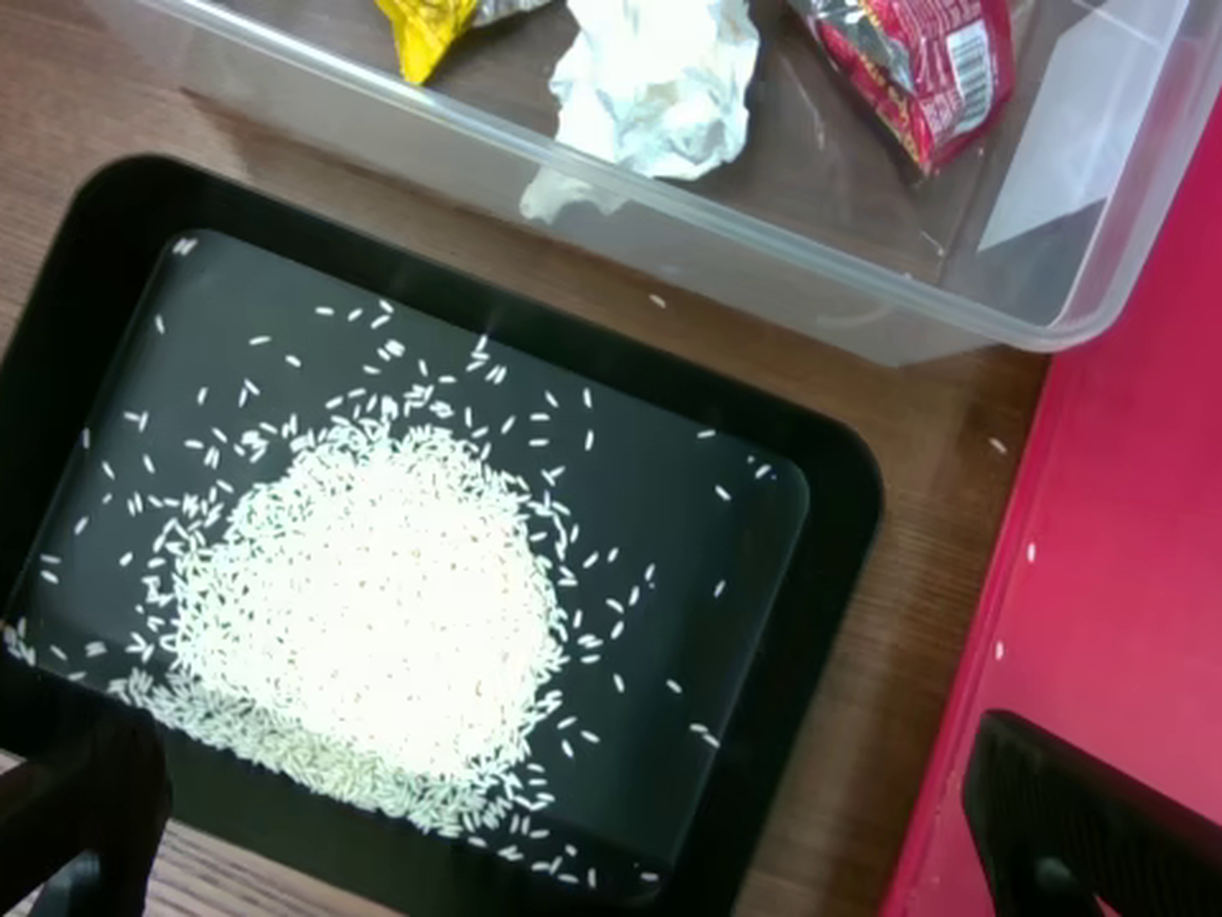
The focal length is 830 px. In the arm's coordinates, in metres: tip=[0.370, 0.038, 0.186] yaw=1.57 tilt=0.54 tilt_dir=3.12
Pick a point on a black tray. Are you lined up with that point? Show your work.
Black tray: pixel (660, 811)
Where the gripper would land: (562, 605)
Error right in the image ≈ 0.034 m
Error up in the image ≈ -0.071 m
Image right, in the arm's axes = (cos(yaw), sin(yaw)) = (cos(1.57), sin(1.57)) = (0.001, 1.000)
Image up, in the arm's axes = (-sin(yaw), cos(yaw)) = (-1.000, 0.001)
Move = error right × image right + error up × image up = 0.034 × (0.001, 1.000) + (-0.071) × (-1.000, 0.001) = (0.071, 0.034) m
Goal = tip + move = (0.370, 0.038) + (0.071, 0.034) = (0.441, 0.072) m
Length of the move = √(0.071² + 0.034²) = 0.079 m
Lined up (within 0.02 m)? 0.079 ≥ 0.02, so no
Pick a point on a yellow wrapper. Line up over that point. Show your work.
Yellow wrapper: pixel (434, 36)
Where the gripper would land: (562, 605)
Error right in the image ≈ -0.046 m
Error up in the image ≈ 0.195 m
Image right, in the arm's axes = (cos(yaw), sin(yaw)) = (cos(1.57), sin(1.57)) = (0.001, 1.000)
Image up, in the arm's axes = (-sin(yaw), cos(yaw)) = (-1.000, 0.001)
Move = error right × image right + error up × image up = -0.046 × (0.001, 1.000) + 0.195 × (-1.000, 0.001) = (-0.195, -0.046) m
Goal = tip + move = (0.370, 0.038) + (-0.195, -0.046) = (0.175, -0.008) m
Length of the move = √((-0.195)² + (-0.046)²) = 0.200 m
Lined up before moving (within 0.02 m)? 0.200 ≥ 0.02, so no
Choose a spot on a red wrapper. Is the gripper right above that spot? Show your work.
Red wrapper: pixel (920, 52)
Where the gripper would land: (562, 605)
Error right in the image ≈ 0.109 m
Error up in the image ≈ 0.172 m
Image right, in the arm's axes = (cos(yaw), sin(yaw)) = (cos(1.57), sin(1.57)) = (0.001, 1.000)
Image up, in the arm's axes = (-sin(yaw), cos(yaw)) = (-1.000, 0.001)
Move = error right × image right + error up × image up = 0.109 × (0.001, 1.000) + 0.172 × (-1.000, 0.001) = (-0.172, 0.109) m
Goal = tip + move = (0.370, 0.038) + (-0.172, 0.109) = (0.198, 0.147) m
Length of the move = √((-0.172)² + 0.109²) = 0.204 m
Lined up (within 0.02 m)? 0.204 ≥ 0.02, so no
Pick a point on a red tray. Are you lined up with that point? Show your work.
Red tray: pixel (1179, 632)
Where the gripper would land: (562, 605)
Error right in the image ≈ 0.220 m
Error up in the image ≈ -0.010 m
Image right, in the arm's axes = (cos(yaw), sin(yaw)) = (cos(1.57), sin(1.57)) = (0.001, 1.000)
Image up, in the arm's axes = (-sin(yaw), cos(yaw)) = (-1.000, 0.001)
Move = error right × image right + error up × image up = 0.220 × (0.001, 1.000) + (-0.010) × (-1.000, 0.001) = (0.010, 0.220) m
Goal = tip + move = (0.370, 0.038) + (0.010, 0.220) = (0.380, 0.258) m
Length of the move = √(0.010² + 0.220²) = 0.220 m
Lined up (within 0.02 m)? 0.220 ≥ 0.02, so no
